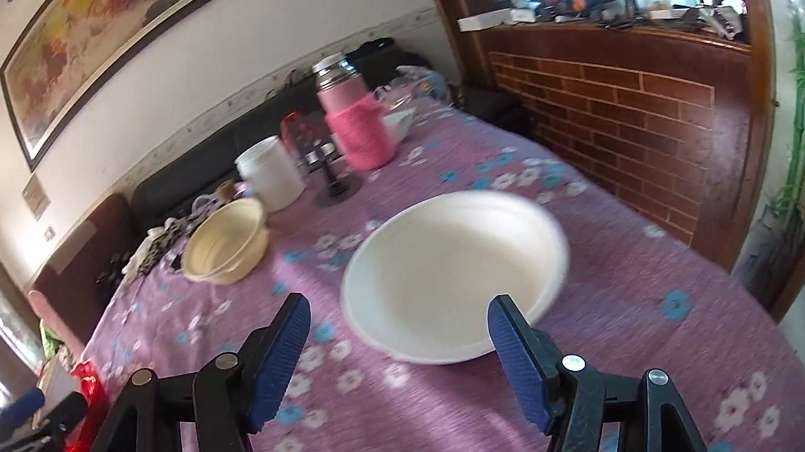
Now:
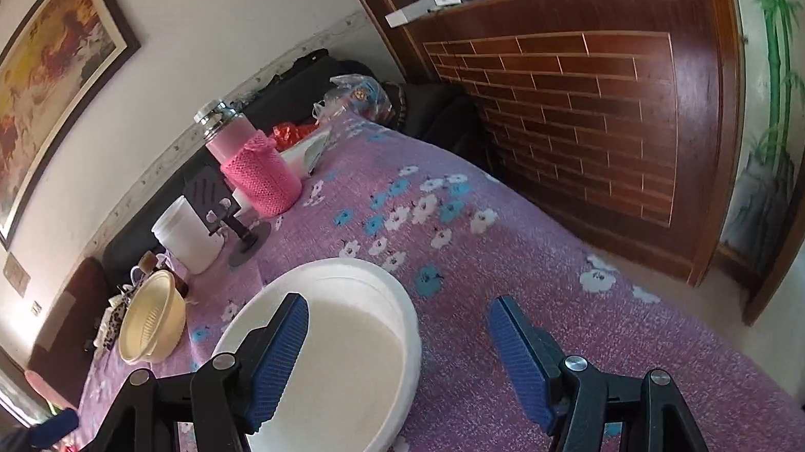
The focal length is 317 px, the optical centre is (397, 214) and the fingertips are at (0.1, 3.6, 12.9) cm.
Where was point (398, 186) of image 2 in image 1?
[504, 158]
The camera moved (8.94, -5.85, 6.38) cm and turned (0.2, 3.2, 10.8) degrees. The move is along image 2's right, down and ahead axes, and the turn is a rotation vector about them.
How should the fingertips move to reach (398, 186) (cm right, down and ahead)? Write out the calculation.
In image 1: (504, 158)
Lens distortion: small
Corrected for the turn = (504, 158) rotated by (-0.2, -3.2, -10.8) degrees = (473, 143)
Disparity in x = 473 − 398 = 75 px
Pixels from centre = 473 − 397 = 76 px
Depth = (focal length × move right − pixels from centre × move ahead) ÷ disparity = (317 × 8.94 − 76 × 6.38) ÷ 75 = (2833.98 − 484.88) ÷ 75 = 2349.1 ÷ 75 = 31.3 cm
Right of the camera = (x − centre x) × depth ÷ focal length = (398 − 397) × 31.3 ÷ 317 = 0.1 cm
Down from the camera = (y − centre y) × depth ÷ focal length = (186 − 214) × 31.3 ÷ 317 = -2.8 cm
Offset = (right, down, depth) − fingertips = (0.1, -2.8, 31.3) − (0.1, 3.6, 12.9) = (0.0, -6.4, 18.4) cm
Would the fingertips close on that exact spot? no
